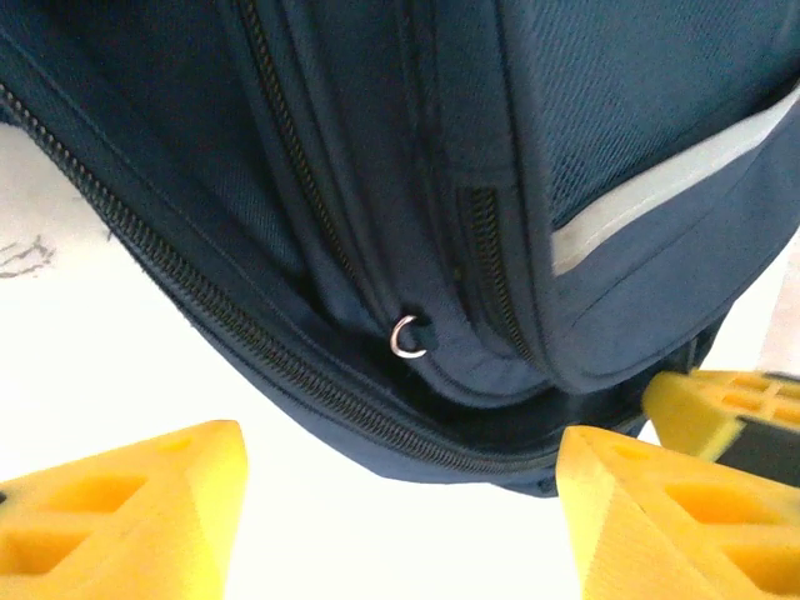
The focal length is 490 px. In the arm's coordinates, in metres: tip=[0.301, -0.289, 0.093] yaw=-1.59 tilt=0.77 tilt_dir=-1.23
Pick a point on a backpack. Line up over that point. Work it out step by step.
Backpack: at (423, 324)
Spot straight below the gripper: (328, 433)
Error right in the picture ~ 0.019 m
Error up in the picture ~ 0.025 m
Picture right, in the arm's axes = (cos(yaw), sin(yaw)) = (cos(-1.59), sin(-1.59)) = (-0.019, -1.000)
Picture up, in the arm's axes = (-sin(yaw), cos(yaw)) = (1.000, -0.019)
Move = error right * picture right + error up * picture up = 0.019 * (-0.019, -1.000) + 0.025 * (1.000, -0.019) = (0.025, -0.019) m
Target = tip + move = (0.301, -0.289) + (0.025, -0.019) = (0.326, -0.308) m
Length of the move = sqrt(0.025**2 + (-0.019)**2) = 0.031 m
Lined up before moving (within 0.02 m)? 0.031 >= 0.02, so no
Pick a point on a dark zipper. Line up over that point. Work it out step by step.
Dark zipper: at (163, 259)
Spot straight below the gripper: (328, 433)
Error right in the picture ~ -0.031 m
Error up in the picture ~ 0.043 m
Picture right, in the arm's axes = (cos(yaw), sin(yaw)) = (cos(-1.59), sin(-1.59)) = (-0.019, -1.000)
Picture up, in the arm's axes = (-sin(yaw), cos(yaw)) = (1.000, -0.019)
Move = error right * picture right + error up * picture up = -0.031 * (-0.019, -1.000) + 0.043 * (1.000, -0.019) = (0.044, 0.030) m
Target = tip + move = (0.301, -0.289) + (0.044, 0.030) = (0.345, -0.259) m
Length of the move = sqrt(0.044**2 + 0.030**2) = 0.053 m
Lined up before moving (within 0.02 m)? 0.053 >= 0.02, so no
